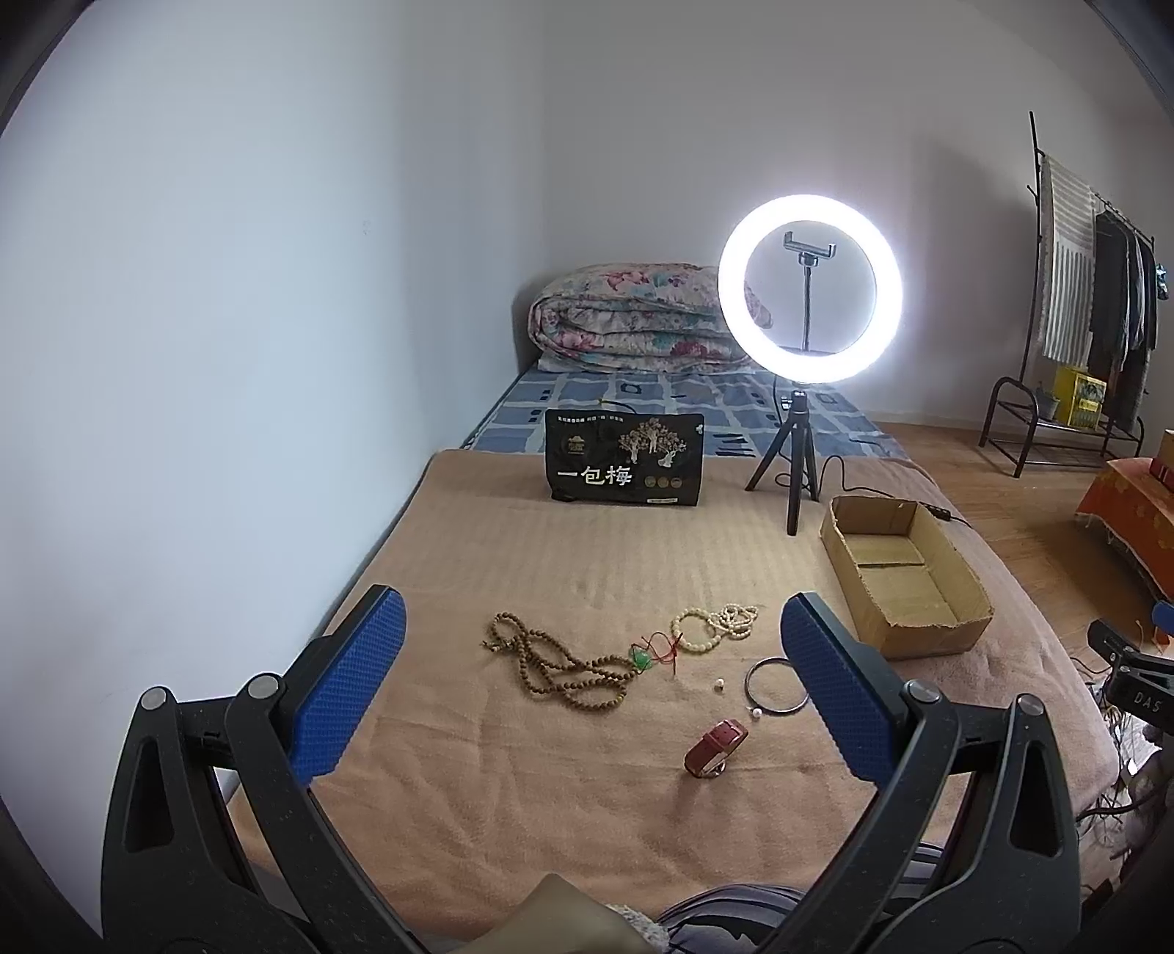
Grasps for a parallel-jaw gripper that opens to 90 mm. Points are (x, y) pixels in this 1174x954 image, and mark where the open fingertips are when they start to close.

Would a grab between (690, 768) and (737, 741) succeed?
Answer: No

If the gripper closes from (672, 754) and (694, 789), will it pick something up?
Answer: No

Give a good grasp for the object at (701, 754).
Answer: [[697, 736], [729, 770]]

